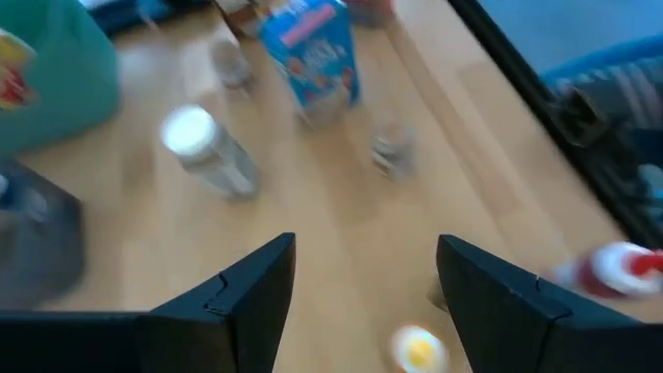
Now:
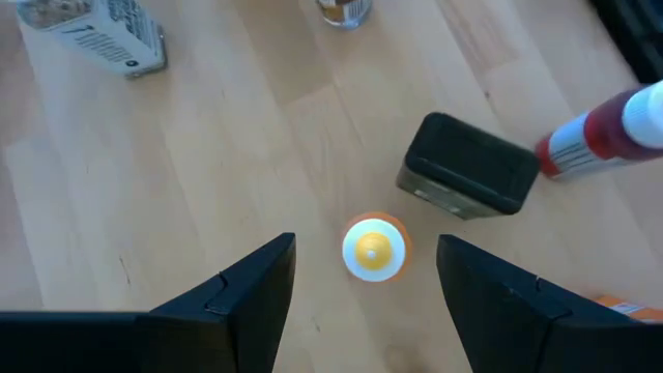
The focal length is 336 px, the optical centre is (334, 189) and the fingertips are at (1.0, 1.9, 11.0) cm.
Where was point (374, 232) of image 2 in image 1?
[420, 339]
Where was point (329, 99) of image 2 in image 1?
[378, 229]
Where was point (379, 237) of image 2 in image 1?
[424, 344]
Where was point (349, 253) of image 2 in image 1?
[402, 355]
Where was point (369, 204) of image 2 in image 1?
[408, 316]
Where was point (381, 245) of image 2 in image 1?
[426, 348]
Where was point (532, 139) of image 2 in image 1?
[539, 268]
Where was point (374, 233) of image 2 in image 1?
[420, 341]
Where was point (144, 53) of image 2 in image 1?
[244, 184]
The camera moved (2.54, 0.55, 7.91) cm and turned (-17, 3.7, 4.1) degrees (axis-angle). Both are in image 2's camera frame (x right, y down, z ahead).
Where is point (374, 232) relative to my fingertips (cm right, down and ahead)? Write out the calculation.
Same point in image 1: (420, 339)
Lens distortion: small
With the camera's turn undone = (420, 339) rotated by (17, -3.7, -4.1) degrees = (398, 224)
Shift in x = 398 - 374 = 24 px
Pixels from centre = 398 - 334 = 64 px
Depth = (focal length * move right - pixels from centre * move ahead) / shift = (336 * 2.54 - 64 * 7.91) / 24 = (853.44 - 506.24) / 24 = 347.2 / 24 = 14.5 cm
Right of the camera = (x - centre x) * depth / focal length = (374 - 334) * 14.5 / 336 = 1.7 cm
Down from the camera = (y - centre y) * depth / focal length = (232 - 189) * 14.5 / 336 = 1.9 cm
Offset = (right, down, depth) - fingertips = (1.7, 1.9, 14.5) - (1.0, 1.9, 11.0) = (0.7, 0.0, 3.5) cm
Would the fingertips close on that exact spot? no
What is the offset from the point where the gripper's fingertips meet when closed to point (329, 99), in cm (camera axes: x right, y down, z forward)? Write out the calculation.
Same point in image 1: (378, 229)
Lens distortion: small
With the camera's turn undone = (378, 229) rotated by (17, -3.7, -4.1) degrees = (355, 126)
Shift in y = 126 - 99 = 27 px
Pixels from centre = 126 - 189 = -63 px
Depth = (focal length * move down - pixels from centre * move ahead) / shift = (336 * 0.55 - (-63) * 7.91) / 27 = (184.8 - (-498.33)) / 27 = 683.13 / 27 = 25.3 cm
Right of the camera = (x - centre x) * depth / focal length = (329 - 334) * 25.3 / 336 = -0.4 cm
Down from the camera = (y - centre y) * depth / focal length = (99 - 189) * 25.3 / 336 = -6.8 cm
Offset = (right, down, depth) - fingertips = (-0.4, -6.8, 25.3) - (1.0, 1.9, 11.0) = (-1.4, -8.7, 14.3) cm
Would the fingertips close on that exact spot? no
